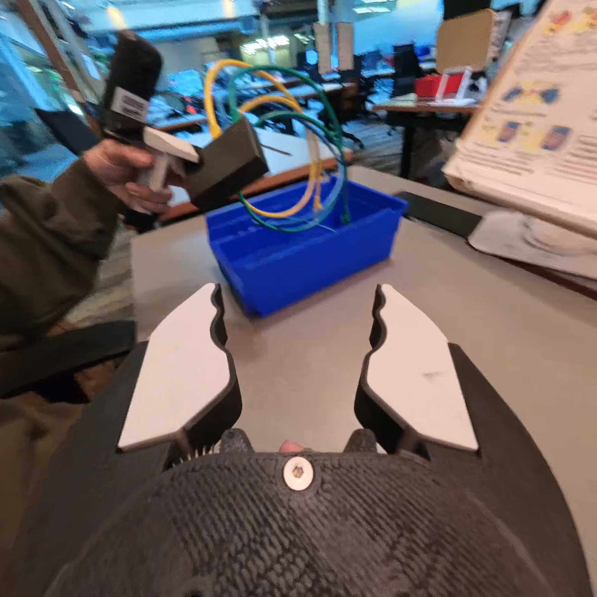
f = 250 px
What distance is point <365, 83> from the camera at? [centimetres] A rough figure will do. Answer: Roughly 430 centimetres.
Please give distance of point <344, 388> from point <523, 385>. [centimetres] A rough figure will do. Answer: Roughly 19 centimetres.
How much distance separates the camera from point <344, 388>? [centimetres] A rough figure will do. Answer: Roughly 29 centimetres.
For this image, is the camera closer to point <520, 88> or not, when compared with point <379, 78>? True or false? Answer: True.
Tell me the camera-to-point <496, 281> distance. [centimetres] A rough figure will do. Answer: Roughly 39 centimetres.
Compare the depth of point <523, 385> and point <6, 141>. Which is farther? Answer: Point <6, 141>.
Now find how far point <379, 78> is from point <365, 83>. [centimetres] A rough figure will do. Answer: Roughly 29 centimetres.
